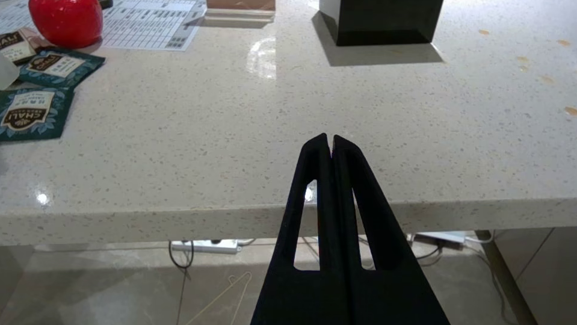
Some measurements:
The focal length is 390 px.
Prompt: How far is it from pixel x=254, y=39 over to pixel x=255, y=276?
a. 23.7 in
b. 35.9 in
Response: b

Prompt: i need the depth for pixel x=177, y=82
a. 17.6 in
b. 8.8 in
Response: a

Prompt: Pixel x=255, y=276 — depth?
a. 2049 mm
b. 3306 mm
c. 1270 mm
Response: c

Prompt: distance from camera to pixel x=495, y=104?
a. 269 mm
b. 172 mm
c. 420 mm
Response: c

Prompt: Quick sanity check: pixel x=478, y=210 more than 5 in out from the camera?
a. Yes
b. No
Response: a

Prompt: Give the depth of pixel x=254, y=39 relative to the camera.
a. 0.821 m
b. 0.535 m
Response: b

